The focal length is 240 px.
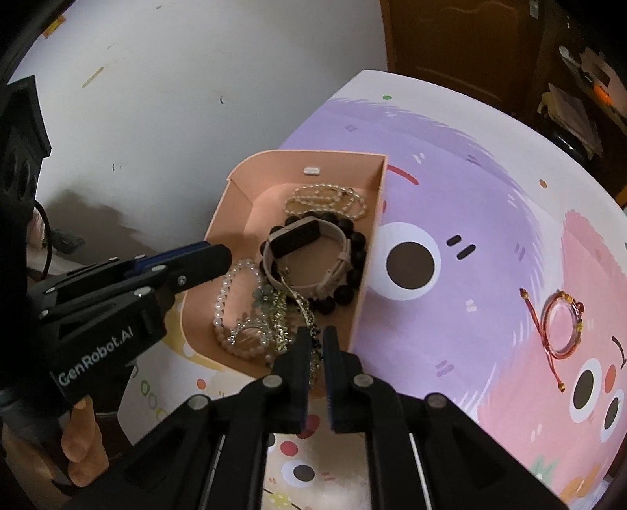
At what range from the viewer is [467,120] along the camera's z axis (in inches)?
9.00

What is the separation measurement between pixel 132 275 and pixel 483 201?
11.04 inches

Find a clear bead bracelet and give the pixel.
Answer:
(223, 302)

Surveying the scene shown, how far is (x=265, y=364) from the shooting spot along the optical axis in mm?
171

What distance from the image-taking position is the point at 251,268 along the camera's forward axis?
0.686 ft

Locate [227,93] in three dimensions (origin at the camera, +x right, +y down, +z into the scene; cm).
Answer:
(-26.6, -50.9, 59.8)

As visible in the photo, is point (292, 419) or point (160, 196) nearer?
point (292, 419)

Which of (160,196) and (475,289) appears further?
(160,196)

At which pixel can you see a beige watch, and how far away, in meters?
(309, 251), 0.202 meters

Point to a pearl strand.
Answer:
[325,200]

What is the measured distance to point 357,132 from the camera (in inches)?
9.89

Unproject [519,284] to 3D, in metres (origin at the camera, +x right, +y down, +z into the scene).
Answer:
(0.179, 0.022, 0.151)

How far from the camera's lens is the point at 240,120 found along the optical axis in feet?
2.291

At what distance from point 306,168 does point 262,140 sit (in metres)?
0.741

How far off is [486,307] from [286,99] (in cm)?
93.6

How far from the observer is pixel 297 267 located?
19.9 centimetres

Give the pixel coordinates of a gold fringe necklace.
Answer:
(282,314)

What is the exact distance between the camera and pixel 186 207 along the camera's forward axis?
0.720 metres

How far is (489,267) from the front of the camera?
165 mm

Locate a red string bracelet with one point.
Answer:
(562,326)

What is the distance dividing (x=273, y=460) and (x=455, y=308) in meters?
0.194

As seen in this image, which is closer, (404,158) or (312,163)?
(312,163)

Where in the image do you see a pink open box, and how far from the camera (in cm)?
(234, 188), 20.4 cm
